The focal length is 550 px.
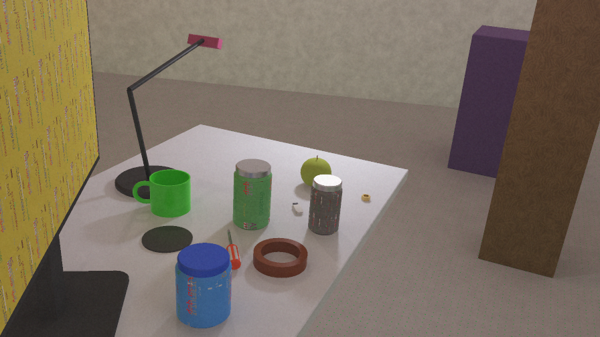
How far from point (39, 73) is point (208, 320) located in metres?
0.439

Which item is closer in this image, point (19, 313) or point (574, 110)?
point (19, 313)

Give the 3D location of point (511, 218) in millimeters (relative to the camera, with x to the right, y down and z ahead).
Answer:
(840, 201, 2190)

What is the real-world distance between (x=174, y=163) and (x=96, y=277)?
0.545m

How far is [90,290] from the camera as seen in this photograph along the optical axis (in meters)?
0.931

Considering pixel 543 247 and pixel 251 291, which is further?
pixel 543 247

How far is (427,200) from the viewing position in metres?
2.787

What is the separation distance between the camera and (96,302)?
903 millimetres

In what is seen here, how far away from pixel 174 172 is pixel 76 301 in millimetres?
413

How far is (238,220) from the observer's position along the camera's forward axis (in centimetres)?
116.7

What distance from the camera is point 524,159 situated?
209.1 cm

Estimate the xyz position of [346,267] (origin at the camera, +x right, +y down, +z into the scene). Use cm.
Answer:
(9.3, 19.8, 109.9)

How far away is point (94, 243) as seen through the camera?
1086 millimetres

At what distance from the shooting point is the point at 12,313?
25.35 inches

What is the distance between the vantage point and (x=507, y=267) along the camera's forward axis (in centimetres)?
226.2

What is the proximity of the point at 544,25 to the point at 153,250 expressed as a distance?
1.556 meters

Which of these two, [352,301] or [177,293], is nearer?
[177,293]

